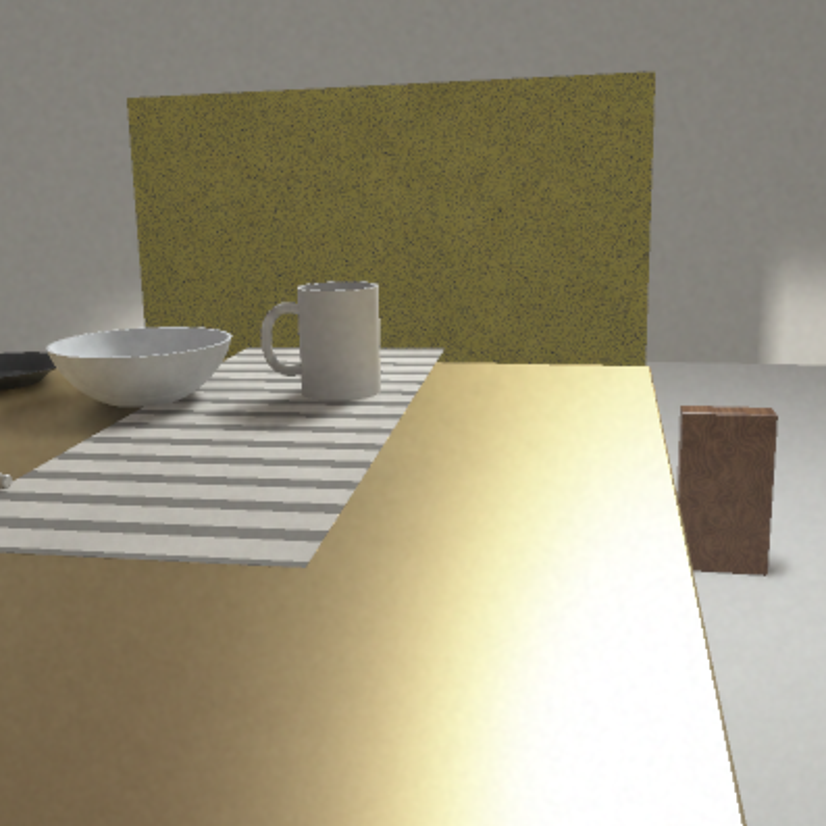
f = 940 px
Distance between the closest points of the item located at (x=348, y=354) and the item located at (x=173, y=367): 0.031 m
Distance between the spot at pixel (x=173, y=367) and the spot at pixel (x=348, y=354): 0.156 m
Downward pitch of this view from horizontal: 14 degrees
